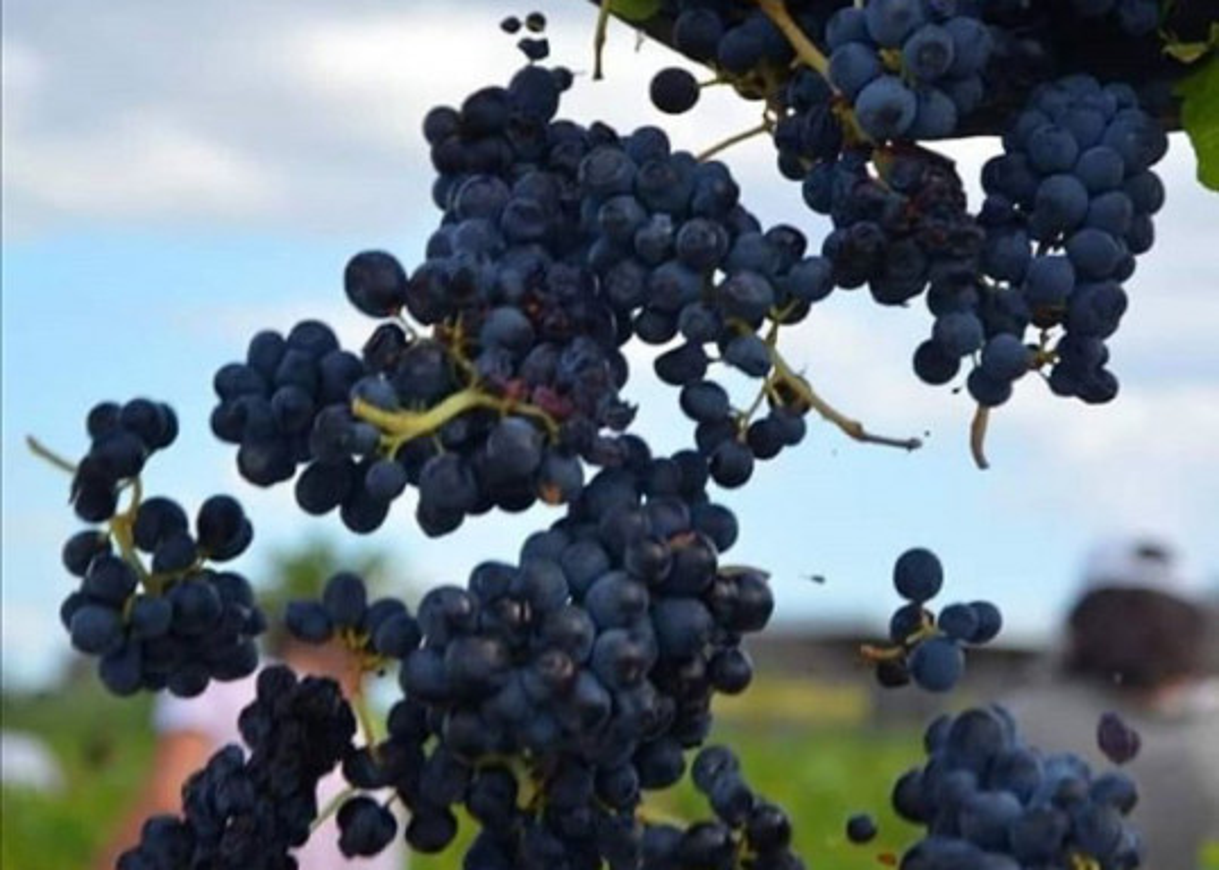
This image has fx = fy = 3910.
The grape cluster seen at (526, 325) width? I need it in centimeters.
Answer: I'd estimate 10 cm.
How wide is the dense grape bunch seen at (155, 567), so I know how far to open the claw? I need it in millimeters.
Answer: My estimate is 47 mm.
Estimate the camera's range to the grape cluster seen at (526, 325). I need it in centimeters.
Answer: Its depth is about 90 cm.
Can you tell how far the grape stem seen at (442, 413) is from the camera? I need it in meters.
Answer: 0.89 m.
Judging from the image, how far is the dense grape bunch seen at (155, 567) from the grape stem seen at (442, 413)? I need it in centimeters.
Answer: Best guess: 9 cm.
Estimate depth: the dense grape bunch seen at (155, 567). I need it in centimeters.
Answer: About 93 cm from the camera.
